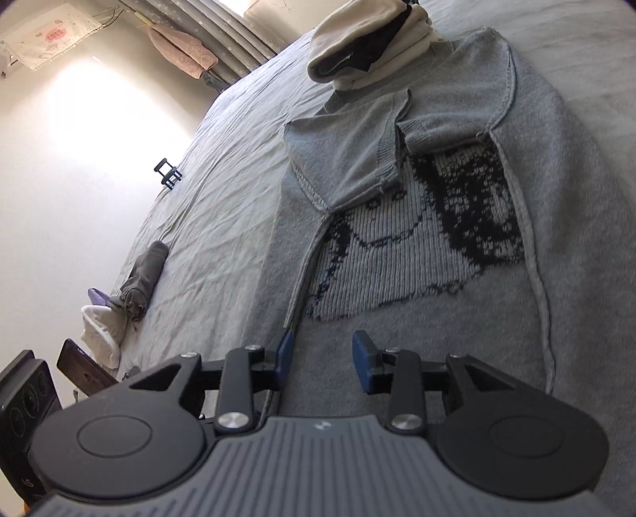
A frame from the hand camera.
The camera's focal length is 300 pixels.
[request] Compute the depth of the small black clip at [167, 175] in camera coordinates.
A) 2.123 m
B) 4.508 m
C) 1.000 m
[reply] C) 1.000 m
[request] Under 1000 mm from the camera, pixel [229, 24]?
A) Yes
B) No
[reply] B) No
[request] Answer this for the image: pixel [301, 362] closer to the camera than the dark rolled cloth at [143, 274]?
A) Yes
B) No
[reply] A) Yes
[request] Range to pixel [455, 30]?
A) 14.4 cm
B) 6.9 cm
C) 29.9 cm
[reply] C) 29.9 cm
